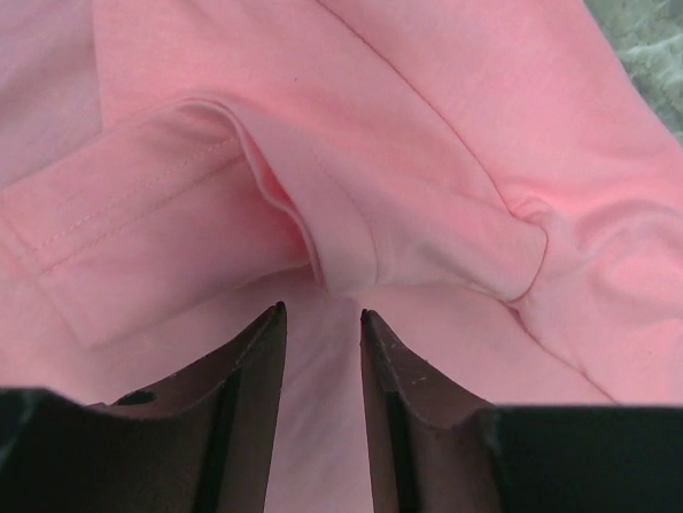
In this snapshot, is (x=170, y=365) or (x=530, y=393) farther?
(x=530, y=393)

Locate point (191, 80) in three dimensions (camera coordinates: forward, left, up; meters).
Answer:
(0.127, 0.042, 0.050)

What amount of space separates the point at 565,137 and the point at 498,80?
3.8 centimetres

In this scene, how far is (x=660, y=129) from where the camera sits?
189 mm

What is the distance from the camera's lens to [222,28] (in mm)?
125

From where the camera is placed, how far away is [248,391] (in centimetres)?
9.4

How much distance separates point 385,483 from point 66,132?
0.119 metres

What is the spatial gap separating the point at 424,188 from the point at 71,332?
12.3 centimetres

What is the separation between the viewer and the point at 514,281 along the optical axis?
0.566ft

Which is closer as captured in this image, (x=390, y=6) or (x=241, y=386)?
(x=241, y=386)

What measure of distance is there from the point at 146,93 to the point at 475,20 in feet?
0.355

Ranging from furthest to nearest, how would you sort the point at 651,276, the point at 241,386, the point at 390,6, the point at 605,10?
the point at 651,276 → the point at 605,10 → the point at 390,6 → the point at 241,386

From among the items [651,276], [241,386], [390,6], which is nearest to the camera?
[241,386]

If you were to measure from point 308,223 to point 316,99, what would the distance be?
0.127 ft

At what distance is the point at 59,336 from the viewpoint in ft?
0.443

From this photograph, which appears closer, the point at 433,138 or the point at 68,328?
the point at 68,328

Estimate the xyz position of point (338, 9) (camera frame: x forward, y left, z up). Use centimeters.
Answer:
(13.3, 0.1, 7.3)

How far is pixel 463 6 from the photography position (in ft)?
0.486

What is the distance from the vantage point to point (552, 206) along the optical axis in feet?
0.576

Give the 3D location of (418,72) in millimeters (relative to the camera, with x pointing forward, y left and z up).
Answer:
(148, -25, 60)

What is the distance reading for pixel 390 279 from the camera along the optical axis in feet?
0.512

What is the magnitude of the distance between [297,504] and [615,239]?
0.567 feet

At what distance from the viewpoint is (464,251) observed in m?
0.161
